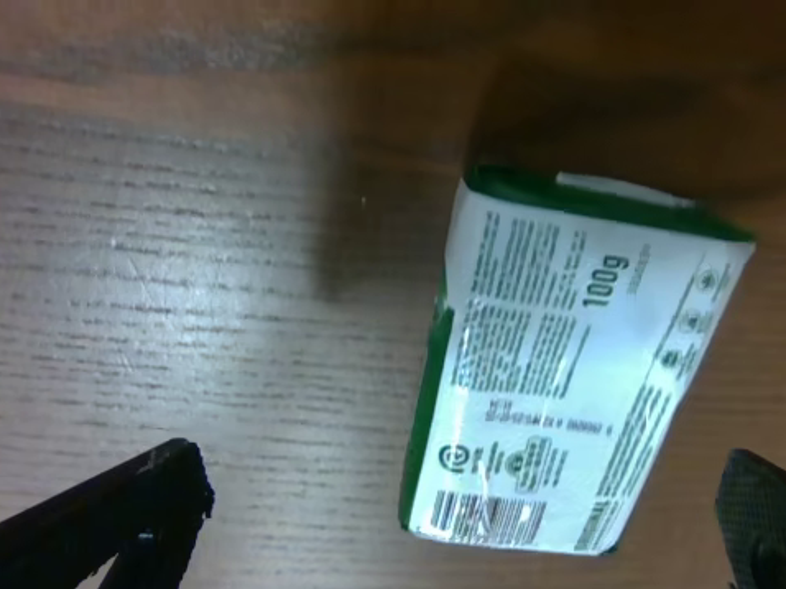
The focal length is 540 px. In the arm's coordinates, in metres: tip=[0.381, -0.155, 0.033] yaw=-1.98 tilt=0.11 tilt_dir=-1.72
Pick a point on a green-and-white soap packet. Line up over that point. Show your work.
Green-and-white soap packet: pixel (566, 382)
Spot straight below the gripper: (445, 428)
Gap right in the picture ≈ 0.025 m
Gap up in the picture ≈ 0.011 m
Picture right, in the arm's axes = (cos(yaw), sin(yaw)) = (cos(-1.98), sin(-1.98)) = (-0.398, -0.917)
Picture up, in the arm's axes = (-sin(yaw), cos(yaw)) = (0.917, -0.398)
Move = gap right * picture right + gap up * picture up = 0.025 * (-0.398, -0.917) + 0.011 * (0.917, -0.398) = (0.000, -0.027) m
New position = tip + move = (0.381, -0.155) + (0.000, -0.027) = (0.381, -0.182) m
Length of the move = sqrt(0.000^2 + (-0.027)^2) = 0.027 m
Already lined up (within 0.02 m)? 0.027 >= 0.02, so no
